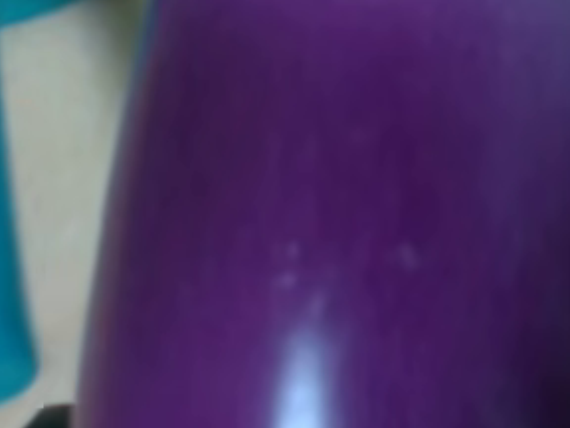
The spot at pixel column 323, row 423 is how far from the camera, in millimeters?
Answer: approximately 84 mm
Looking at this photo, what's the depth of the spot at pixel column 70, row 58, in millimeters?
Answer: approximately 263 mm
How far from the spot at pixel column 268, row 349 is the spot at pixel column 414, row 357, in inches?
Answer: approximately 0.4 in
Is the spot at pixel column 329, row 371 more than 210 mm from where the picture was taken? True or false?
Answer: false
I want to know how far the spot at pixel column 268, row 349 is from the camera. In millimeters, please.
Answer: approximately 86 mm
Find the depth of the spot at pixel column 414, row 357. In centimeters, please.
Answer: approximately 8.5 cm
